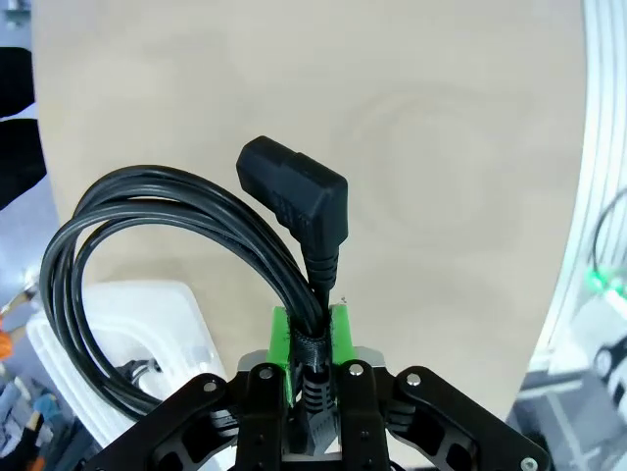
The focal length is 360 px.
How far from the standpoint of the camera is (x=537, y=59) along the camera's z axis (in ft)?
0.80

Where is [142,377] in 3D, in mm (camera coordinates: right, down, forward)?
(-245, 196, 447)

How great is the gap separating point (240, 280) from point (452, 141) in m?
0.25

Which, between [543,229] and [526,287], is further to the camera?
[526,287]

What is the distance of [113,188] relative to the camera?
0.12 meters

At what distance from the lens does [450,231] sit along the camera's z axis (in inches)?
12.71

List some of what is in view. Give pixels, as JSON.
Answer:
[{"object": "coiled cable", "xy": [158, 189]}]

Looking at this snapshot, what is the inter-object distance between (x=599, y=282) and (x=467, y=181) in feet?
1.30

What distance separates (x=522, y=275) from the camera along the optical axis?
332 millimetres

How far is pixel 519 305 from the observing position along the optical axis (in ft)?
1.14

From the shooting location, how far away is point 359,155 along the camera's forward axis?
0.30 m

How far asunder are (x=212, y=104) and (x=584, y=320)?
0.64 meters

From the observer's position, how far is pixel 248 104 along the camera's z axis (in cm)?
29.8

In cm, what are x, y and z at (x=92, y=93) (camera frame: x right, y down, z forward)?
(-23.5, -15.7, 30.6)

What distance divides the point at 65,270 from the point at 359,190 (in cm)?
24.7

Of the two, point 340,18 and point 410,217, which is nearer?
point 340,18

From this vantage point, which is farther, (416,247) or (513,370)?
(513,370)

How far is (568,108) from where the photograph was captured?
25.6 cm
